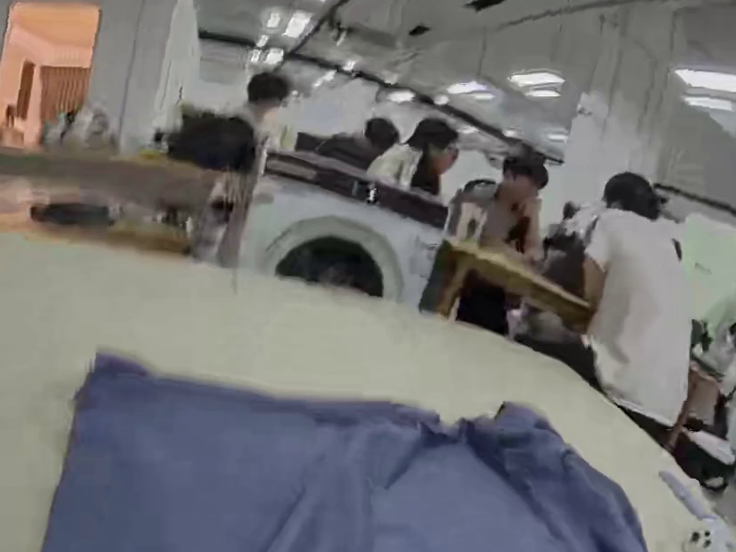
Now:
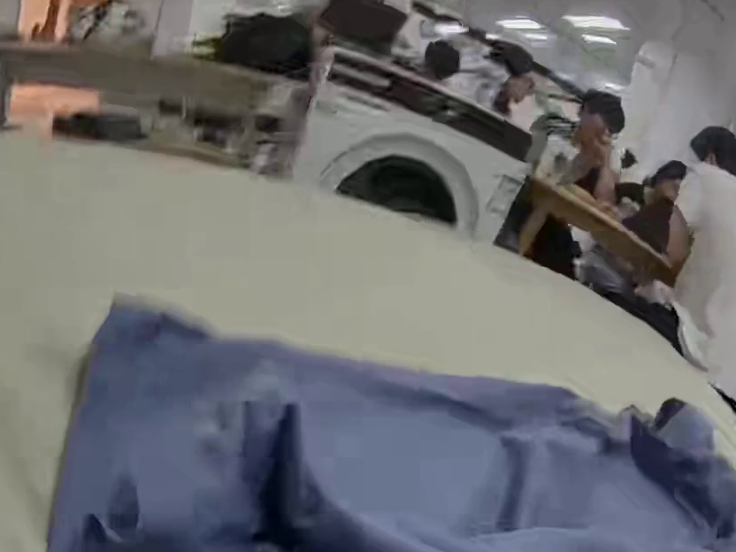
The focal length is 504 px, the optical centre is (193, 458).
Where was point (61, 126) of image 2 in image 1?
[38, 214]
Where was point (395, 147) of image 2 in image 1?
[325, 228]
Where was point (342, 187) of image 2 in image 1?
[282, 266]
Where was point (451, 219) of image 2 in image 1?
[376, 286]
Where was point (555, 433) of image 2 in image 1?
[385, 428]
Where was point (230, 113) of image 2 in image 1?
[186, 201]
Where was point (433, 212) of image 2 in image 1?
[358, 282]
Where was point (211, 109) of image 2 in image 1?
[170, 198]
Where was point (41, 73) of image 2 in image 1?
[20, 169]
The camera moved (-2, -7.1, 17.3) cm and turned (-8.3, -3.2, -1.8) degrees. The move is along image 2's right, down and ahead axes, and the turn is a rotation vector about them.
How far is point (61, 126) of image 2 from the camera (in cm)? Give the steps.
Match in image 1: (38, 214)
Lens distortion: too large to triangulate
Estimated depth: about 152.9 cm
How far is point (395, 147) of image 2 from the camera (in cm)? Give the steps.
Match in image 1: (325, 228)
Lens distortion: too large to triangulate
Estimated depth: about 100.8 cm
